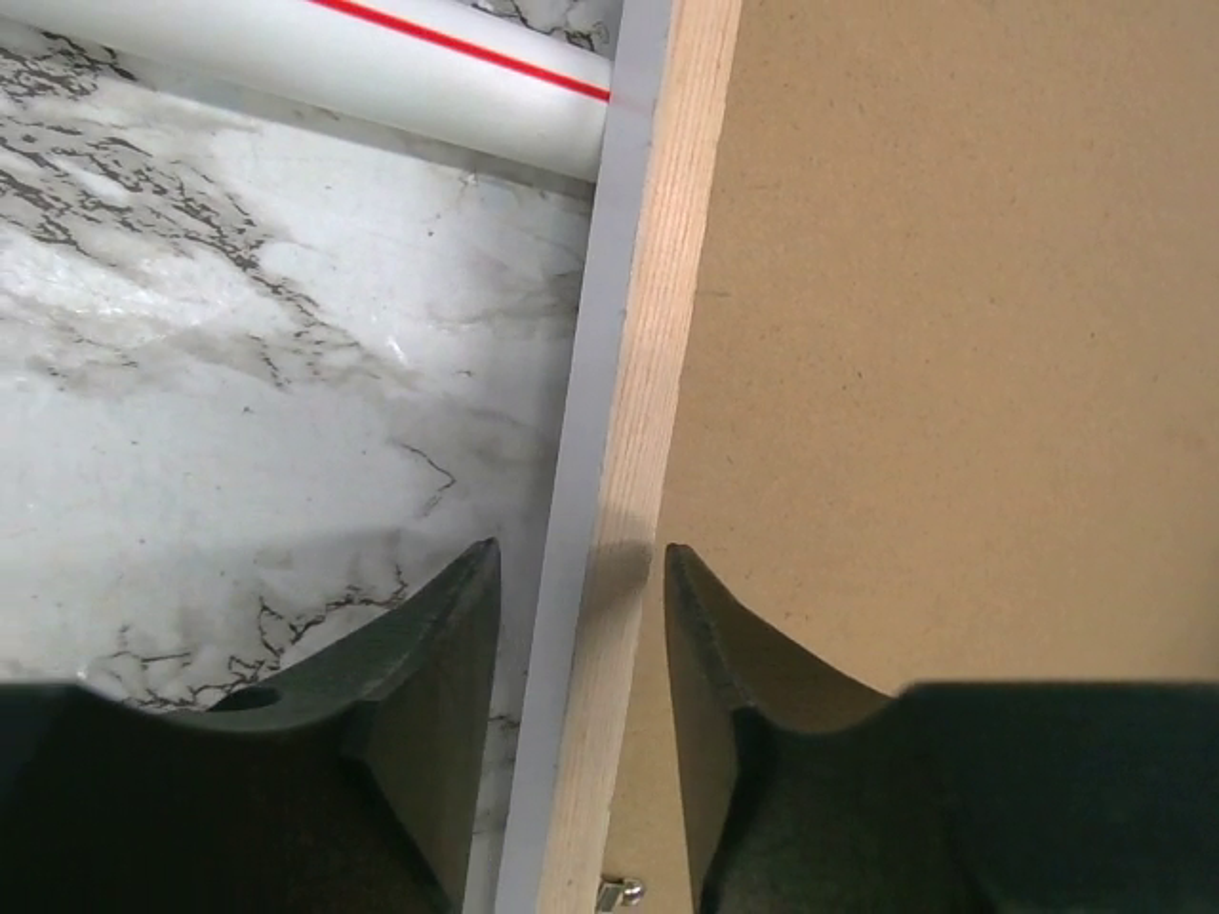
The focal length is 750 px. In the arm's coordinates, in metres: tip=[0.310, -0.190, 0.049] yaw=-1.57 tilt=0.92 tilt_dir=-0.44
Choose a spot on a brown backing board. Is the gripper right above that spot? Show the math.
Brown backing board: at (945, 433)
Going straight down, the gripper lands at: (582, 560)
Error right in the picture ≈ 0.111 m
Error up in the picture ≈ 0.023 m
Picture right, in the arm's axes = (cos(yaw), sin(yaw)) = (cos(-1.57), sin(-1.57)) = (0.001, -1.000)
Picture up, in the arm's axes = (-sin(yaw), cos(yaw)) = (1.000, 0.001)
Move = error right · picture right + error up · picture up = 0.111 · (0.001, -1.000) + 0.023 · (1.000, 0.001) = (0.023, -0.111) m
New position = tip + move = (0.310, -0.190) + (0.023, -0.111) = (0.333, -0.301) m
Distance to move = √(0.023² + (-0.111)²) = 0.113 m
Lined up (within 0.02 m)? 0.113 ≥ 0.02, so no
